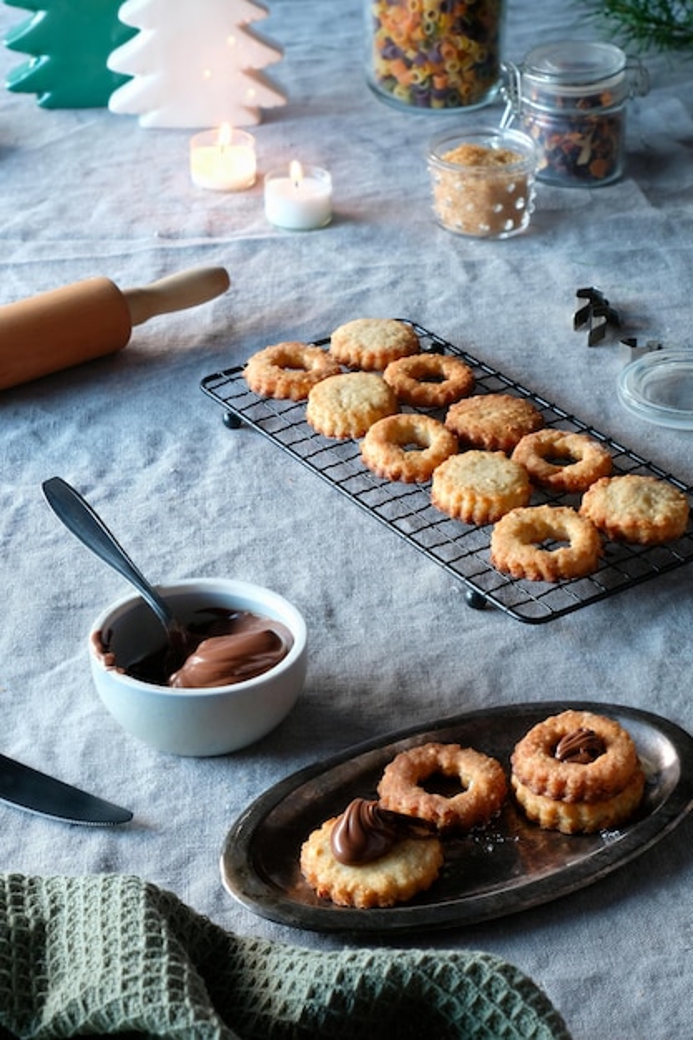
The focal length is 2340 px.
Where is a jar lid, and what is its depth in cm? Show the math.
Pixel: (574, 62)
Edge pixels: (522, 65), (625, 60)
Size in pixels = sqrt((625 - 522)^2 + (65 - 60)^2) = 103 px
Real size ≈ 7.3 cm
Distance from the camera = focal length * real size / size in pixels = 2340 * 7.3 / 103 = 165.8 cm
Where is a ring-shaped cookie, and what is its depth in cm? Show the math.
Pixel: (580, 809)
Edge pixels: (524, 811), (638, 804)
Size in pixels = sqrt((638 - 524)^2 + (811 - 804)^2) = 114 px
Real size ≈ 5.1 cm
Distance from the camera = focal length * real size / size in pixels = 2340 * 5.1 / 114 = 104.7 cm
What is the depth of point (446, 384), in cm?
137.8
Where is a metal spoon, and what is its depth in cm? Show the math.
Pixel: (108, 552)
Edge pixels: (49, 480), (185, 642)
Size in pixels = sqrt((185 - 49)^2 + (642 - 480)^2) = 212 px
Real size ≈ 10.4 cm
Distance from the camera = focal length * real size / size in pixels = 2340 * 10.4 / 212 = 114.8 cm
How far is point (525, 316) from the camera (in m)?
1.515
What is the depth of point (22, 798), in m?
1.068
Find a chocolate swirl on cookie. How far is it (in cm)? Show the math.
Pixel: (369, 831)
Edge pixels: (331, 841), (419, 821)
Size in pixels = sqrt((419 - 331)^2 + (841 - 821)^2) = 90 px
Real size ≈ 3.9 cm
Distance from the camera = focal length * real size / size in pixels = 2340 * 3.9 / 90 = 101.4 cm
